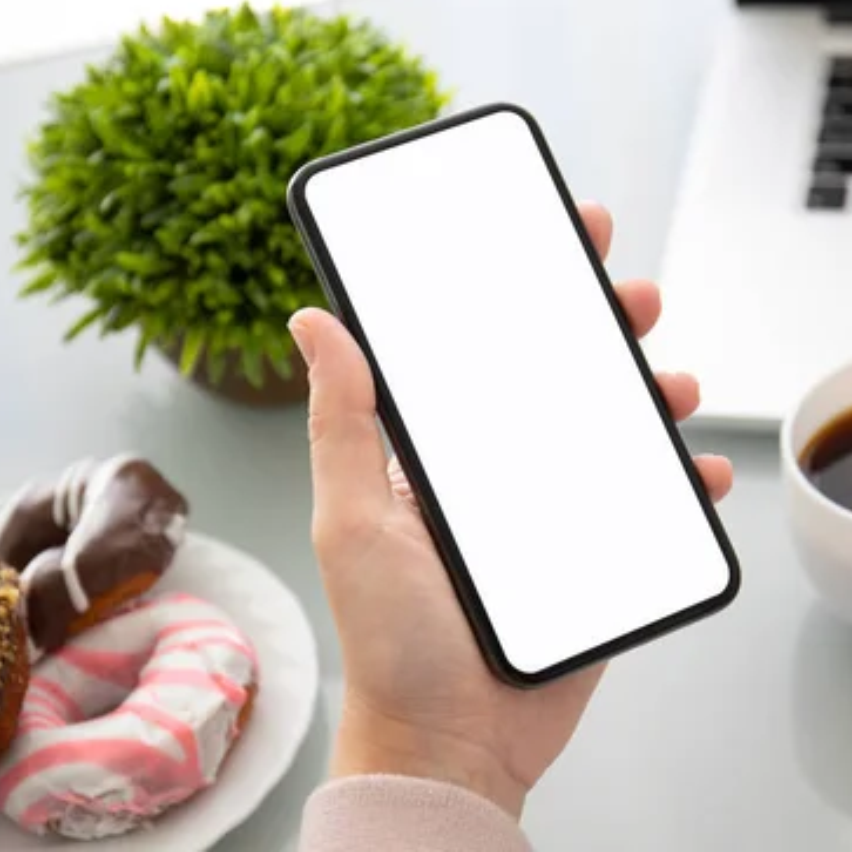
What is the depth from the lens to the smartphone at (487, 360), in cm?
61.1
